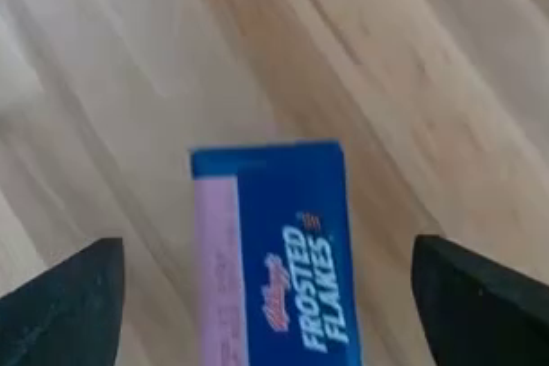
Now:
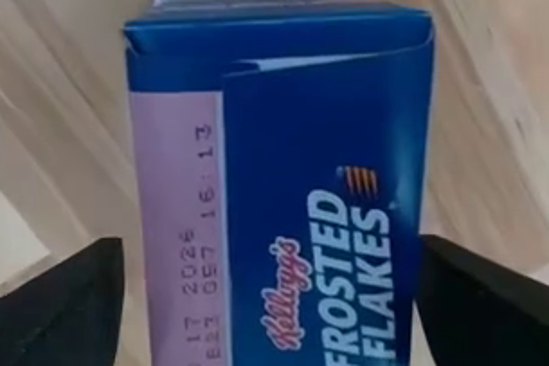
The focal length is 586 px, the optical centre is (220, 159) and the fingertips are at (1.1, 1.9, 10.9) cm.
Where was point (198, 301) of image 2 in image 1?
[226, 296]
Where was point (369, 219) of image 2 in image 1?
[318, 244]
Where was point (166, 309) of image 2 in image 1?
[207, 301]
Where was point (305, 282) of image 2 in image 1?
[286, 283]
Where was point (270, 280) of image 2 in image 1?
[266, 282]
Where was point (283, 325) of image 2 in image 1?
[276, 313]
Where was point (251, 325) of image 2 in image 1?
[256, 313]
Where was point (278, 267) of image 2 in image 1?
[270, 273]
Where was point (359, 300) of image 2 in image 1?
[319, 296]
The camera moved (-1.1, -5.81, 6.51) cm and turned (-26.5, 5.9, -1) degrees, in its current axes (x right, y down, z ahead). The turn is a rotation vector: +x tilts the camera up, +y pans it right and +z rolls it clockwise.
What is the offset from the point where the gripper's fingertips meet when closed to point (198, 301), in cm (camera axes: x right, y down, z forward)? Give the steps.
Match in image 1: (226, 296)
Lens distortion: small
Corrected for the turn = (226, 296) rotated by (26.5, -5.9, 1) degrees = (164, 19)
Parallax in y = 19 − 301 = -282 px
Pixels from centre = 19 − 159 = -140 px
Depth = (focal length × move down − pixels from centre × move ahead) ÷ parallax = (586 × (-5.81) − (-140) × 6.51) ÷ (-282) = (-3404.66 − (-911.4)) ÷ (-282) = -2493.26 ÷ (-282) = 8.8 cm
Right of the camera = (x − centre x) × depth ÷ focal length = (198 − 220) × 8.8 ÷ 586 = -0.3 cm
Down from the camera = (y − centre y) × depth ÷ focal length = (301 − 159) × 8.8 ÷ 586 = 2.1 cm
Offset = (right, down, depth) − fingertips = (-0.3, 2.1, 8.8) − (1.1, 1.9, 10.9) = (-1.4, 0.2, -2.1) cm
Is that point where the fingertips would close? yes
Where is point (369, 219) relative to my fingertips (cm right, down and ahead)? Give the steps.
Match in image 1: (318, 244)
Lens distortion: small
Corrected for the turn = (318, 244) rotated by (26.5, -5.9, 1) degrees = (259, -33)
Parallax in y = -33 − 219 = -252 px
Pixels from centre = -33 − 159 = -192 px
Depth = (focal length × move down − pixels from centre × move ahead) ÷ parallax = (586 × (-5.81) − (-192) × 6.51) ÷ (-252) = (-3404.66 − (-1249.92)) ÷ (-252) = -2154.74 ÷ (-252) = 8.6 cm
Right of the camera = (x − centre x) × depth ÷ focal length = (369 − 220) × 8.6 ÷ 586 = 2.2 cm
Down from the camera = (y − centre y) × depth ÷ focal length = (219 − 159) × 8.6 ÷ 586 = 0.9 cm
Offset = (right, down, depth) − fingertips = (2.2, 0.9, 8.6) − (1.1, 1.9, 10.9) = (1.1, -1.0, -2.3) cm
Is that point where the fingertips would close? maybe
